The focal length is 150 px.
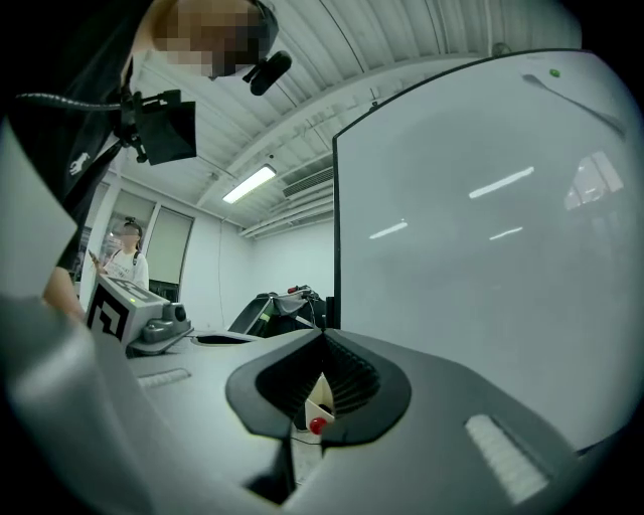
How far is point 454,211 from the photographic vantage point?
205 millimetres

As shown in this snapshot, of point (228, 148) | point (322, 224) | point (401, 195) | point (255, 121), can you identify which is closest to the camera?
point (401, 195)

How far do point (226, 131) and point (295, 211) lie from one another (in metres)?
1.57

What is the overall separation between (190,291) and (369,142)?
3.73 metres

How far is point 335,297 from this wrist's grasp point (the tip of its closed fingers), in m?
0.25

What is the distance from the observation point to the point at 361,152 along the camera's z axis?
378mm

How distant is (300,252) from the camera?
2.99m

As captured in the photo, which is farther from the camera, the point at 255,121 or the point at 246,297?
the point at 246,297

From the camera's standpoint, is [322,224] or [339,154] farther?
[322,224]

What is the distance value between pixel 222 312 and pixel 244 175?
2.89m

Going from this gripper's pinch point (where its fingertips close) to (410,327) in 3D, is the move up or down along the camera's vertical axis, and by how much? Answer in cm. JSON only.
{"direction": "down", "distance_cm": 7.2}

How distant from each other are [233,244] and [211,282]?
104.8cm

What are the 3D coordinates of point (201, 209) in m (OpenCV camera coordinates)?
(-2.605, -0.980, 2.664)

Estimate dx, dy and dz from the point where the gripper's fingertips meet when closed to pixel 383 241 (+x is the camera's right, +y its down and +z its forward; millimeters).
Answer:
(129, -81, 188)

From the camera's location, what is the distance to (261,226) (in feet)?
10.52

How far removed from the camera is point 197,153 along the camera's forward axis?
152.4cm

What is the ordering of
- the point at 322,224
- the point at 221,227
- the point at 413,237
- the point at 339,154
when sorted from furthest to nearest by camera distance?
the point at 221,227, the point at 322,224, the point at 339,154, the point at 413,237

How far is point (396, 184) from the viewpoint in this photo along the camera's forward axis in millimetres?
290

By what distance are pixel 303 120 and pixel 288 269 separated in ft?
8.32

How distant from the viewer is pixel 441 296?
0.667 ft

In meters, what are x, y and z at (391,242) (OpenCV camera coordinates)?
(0.134, -0.025, 0.282)

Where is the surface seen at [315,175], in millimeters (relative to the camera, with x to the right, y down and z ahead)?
(-112, -1109, 1957)

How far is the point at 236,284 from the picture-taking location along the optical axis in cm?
336.3

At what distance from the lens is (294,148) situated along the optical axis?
1.67m

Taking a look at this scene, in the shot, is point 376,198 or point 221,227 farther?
point 221,227

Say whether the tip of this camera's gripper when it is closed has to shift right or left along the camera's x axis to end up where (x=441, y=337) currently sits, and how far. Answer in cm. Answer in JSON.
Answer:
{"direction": "right", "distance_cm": 19.4}

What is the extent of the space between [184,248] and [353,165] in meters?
3.72
